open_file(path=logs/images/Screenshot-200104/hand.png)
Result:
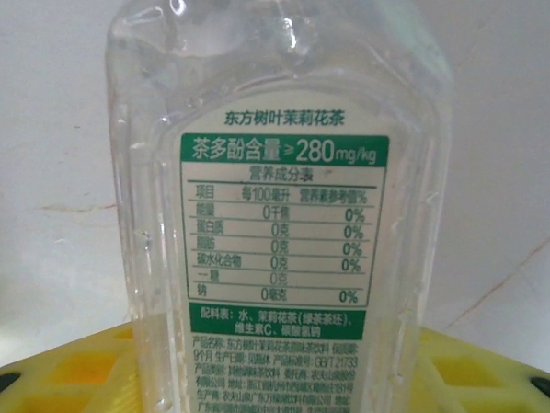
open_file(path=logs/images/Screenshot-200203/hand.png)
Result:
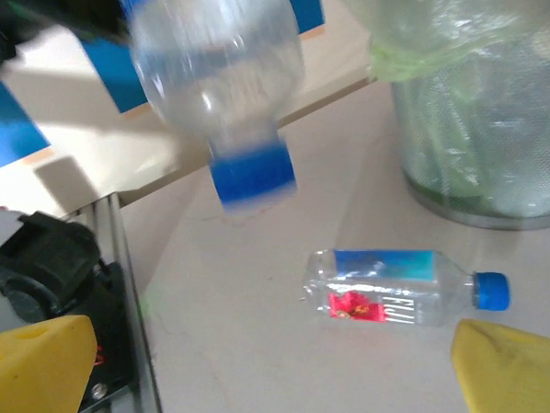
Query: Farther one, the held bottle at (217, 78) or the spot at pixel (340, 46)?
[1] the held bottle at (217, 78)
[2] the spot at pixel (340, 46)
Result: [2] the spot at pixel (340, 46)
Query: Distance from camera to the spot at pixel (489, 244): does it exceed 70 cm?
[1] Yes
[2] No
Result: [2] No
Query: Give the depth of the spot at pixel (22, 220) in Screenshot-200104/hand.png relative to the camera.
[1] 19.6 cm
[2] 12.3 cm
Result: [2] 12.3 cm
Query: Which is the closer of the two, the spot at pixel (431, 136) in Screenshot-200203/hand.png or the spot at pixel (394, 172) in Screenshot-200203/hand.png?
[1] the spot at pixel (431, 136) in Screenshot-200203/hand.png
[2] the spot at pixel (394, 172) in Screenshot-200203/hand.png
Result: [1] the spot at pixel (431, 136) in Screenshot-200203/hand.png
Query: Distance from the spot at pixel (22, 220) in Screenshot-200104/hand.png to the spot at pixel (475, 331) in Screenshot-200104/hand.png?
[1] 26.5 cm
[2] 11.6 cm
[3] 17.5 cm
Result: [3] 17.5 cm
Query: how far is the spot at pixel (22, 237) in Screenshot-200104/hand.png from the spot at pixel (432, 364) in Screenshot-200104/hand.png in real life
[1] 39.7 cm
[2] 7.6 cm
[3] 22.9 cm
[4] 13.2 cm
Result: [4] 13.2 cm
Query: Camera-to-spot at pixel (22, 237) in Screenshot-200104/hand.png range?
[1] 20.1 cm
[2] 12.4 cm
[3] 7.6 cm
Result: [2] 12.4 cm
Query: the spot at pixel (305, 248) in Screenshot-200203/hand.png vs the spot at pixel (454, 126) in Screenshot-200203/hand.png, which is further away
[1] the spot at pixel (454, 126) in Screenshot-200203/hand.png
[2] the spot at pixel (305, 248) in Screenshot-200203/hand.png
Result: [2] the spot at pixel (305, 248) in Screenshot-200203/hand.png
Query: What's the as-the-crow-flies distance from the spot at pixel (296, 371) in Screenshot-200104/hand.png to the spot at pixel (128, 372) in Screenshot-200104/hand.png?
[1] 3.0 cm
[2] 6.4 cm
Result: [1] 3.0 cm
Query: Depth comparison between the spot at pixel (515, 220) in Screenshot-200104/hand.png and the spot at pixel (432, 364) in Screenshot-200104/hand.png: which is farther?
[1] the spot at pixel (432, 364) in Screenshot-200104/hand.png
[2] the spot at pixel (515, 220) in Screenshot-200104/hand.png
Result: [2] the spot at pixel (515, 220) in Screenshot-200104/hand.png
